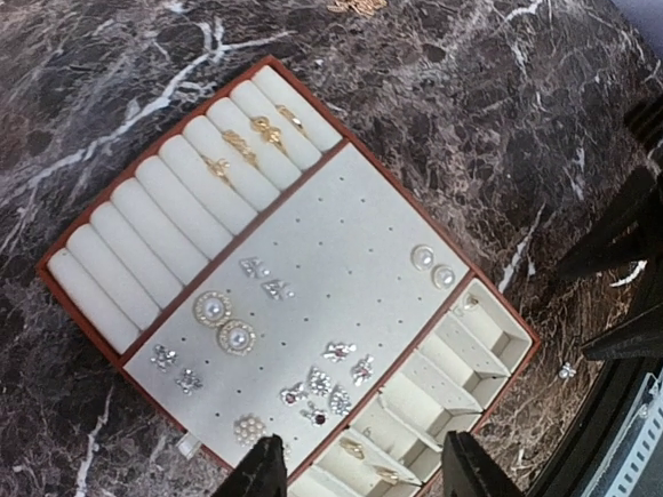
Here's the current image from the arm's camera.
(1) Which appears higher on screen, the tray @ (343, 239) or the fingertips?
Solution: The tray @ (343, 239).
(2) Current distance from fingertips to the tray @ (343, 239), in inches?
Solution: 4.1 inches.
